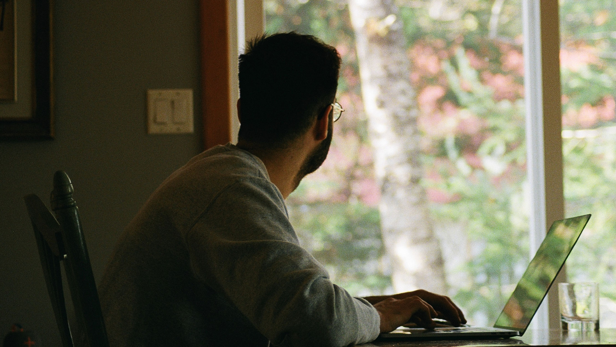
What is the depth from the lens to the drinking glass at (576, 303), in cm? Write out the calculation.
Edge pixels: (578, 282), (578, 331)
Actual span across the view ≈ 9.5 cm
Span in the image = 331 - 282 = 49 px
Focal length ≈ 1510 px
Depth = focal length × actual span / span in the image = 1510 × 9.5 / 49 = 292.8 cm
